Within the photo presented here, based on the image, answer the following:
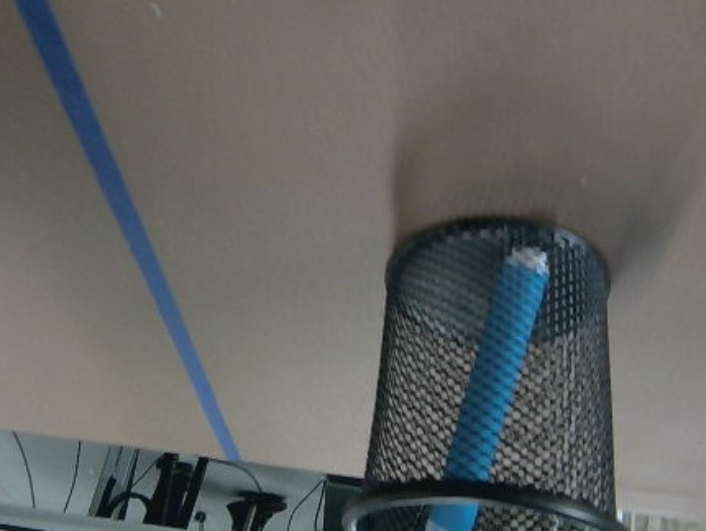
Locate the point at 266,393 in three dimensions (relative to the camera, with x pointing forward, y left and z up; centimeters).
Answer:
(40.7, 4.7, -7.0)

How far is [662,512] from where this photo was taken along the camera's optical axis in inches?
18.40

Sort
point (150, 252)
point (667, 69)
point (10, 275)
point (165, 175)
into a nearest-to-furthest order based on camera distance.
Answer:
1. point (667, 69)
2. point (165, 175)
3. point (150, 252)
4. point (10, 275)

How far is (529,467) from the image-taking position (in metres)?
0.218

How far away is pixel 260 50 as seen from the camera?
0.217 meters

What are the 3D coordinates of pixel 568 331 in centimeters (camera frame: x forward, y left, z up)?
(25.0, -7.1, -2.2)

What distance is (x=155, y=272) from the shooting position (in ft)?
1.057

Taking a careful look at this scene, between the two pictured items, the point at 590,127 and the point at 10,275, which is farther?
the point at 10,275

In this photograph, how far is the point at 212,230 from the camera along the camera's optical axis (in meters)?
0.292

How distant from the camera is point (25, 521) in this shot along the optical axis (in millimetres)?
1064

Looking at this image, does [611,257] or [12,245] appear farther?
[12,245]

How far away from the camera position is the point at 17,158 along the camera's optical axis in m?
0.272

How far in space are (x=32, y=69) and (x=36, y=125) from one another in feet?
0.084

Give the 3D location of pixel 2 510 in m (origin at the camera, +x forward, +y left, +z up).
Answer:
(1.077, 0.515, -0.359)

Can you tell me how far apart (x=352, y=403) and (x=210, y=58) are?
8.99 inches

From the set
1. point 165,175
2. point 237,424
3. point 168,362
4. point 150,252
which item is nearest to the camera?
point 165,175

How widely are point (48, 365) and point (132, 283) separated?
12.3cm

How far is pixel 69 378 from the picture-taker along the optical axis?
42.8cm

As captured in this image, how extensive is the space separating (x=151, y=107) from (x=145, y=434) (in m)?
0.296

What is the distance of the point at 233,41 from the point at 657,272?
0.168 metres

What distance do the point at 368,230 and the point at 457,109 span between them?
0.221 feet

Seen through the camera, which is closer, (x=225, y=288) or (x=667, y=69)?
(x=667, y=69)

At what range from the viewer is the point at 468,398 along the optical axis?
0.232m
